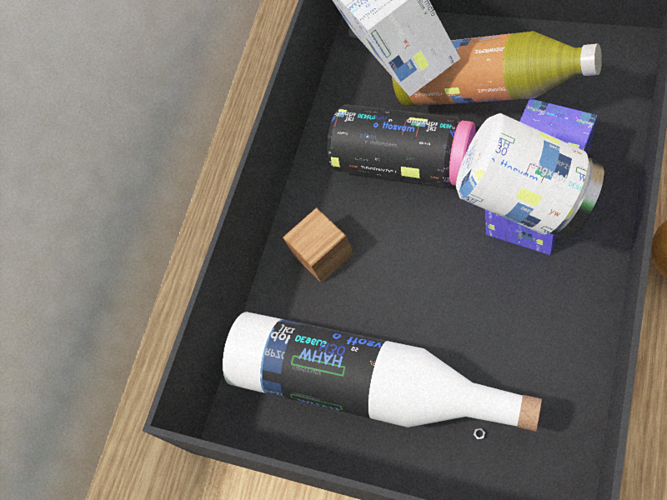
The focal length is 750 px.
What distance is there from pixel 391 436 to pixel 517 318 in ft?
0.573

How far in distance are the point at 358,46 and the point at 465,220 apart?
28.4cm

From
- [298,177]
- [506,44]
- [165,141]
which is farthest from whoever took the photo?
[165,141]

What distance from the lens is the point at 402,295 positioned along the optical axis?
796 mm

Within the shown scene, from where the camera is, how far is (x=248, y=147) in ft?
2.536

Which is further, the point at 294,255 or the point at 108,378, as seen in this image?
the point at 108,378

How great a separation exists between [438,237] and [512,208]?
0.547ft

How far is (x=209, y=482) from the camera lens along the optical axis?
0.758m

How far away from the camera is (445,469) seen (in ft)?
2.342

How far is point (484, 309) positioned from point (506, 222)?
9.3cm

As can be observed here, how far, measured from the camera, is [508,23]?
36.03 inches

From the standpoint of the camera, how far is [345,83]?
3.044 ft

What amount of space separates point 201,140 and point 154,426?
508 mm

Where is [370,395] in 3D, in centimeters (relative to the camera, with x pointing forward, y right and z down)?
(68.9, 3.4, 13.4)

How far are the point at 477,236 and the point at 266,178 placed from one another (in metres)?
0.239

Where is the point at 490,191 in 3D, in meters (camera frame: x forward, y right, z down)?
(0.647, 0.136, -0.051)

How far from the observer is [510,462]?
0.705 meters

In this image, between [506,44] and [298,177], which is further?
[298,177]

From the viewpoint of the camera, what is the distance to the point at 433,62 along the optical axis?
2.465 ft

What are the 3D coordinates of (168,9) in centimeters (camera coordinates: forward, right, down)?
(94.0, -20.8, -30.3)

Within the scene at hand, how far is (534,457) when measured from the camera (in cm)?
70.2

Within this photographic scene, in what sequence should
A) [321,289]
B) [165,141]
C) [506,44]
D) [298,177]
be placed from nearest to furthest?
[506,44], [321,289], [298,177], [165,141]

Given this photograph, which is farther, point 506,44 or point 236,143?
point 236,143
